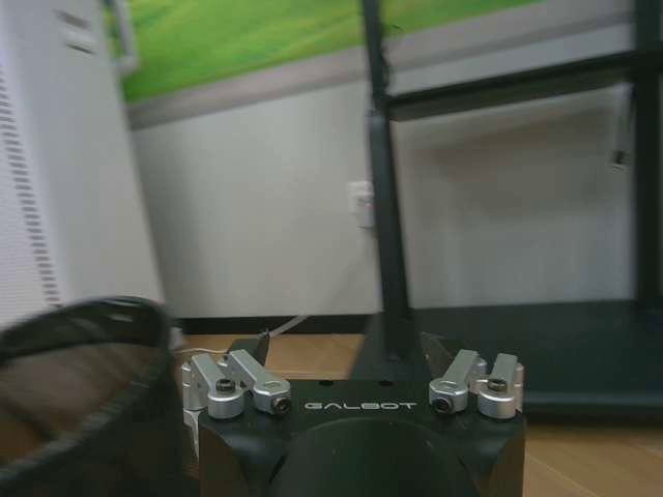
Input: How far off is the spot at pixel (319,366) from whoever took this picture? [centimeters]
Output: 77.6 centimeters
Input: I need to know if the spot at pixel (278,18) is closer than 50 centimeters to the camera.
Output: no
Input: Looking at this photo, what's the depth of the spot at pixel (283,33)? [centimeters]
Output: 80.2 centimeters
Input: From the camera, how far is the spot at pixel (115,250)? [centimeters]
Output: 76.4 centimeters
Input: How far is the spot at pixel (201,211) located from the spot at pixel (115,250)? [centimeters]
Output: 25.0 centimeters
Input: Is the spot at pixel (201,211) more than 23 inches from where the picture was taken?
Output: yes
